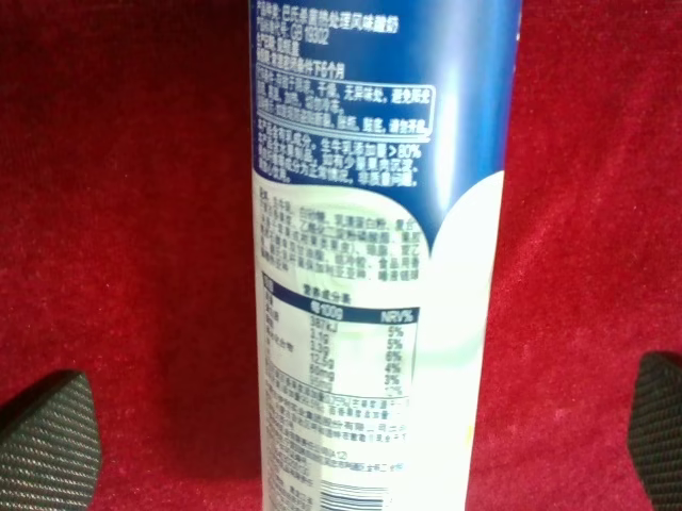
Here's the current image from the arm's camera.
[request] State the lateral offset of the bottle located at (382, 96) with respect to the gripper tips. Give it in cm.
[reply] right: 0.2
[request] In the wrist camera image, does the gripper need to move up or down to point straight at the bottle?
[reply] up
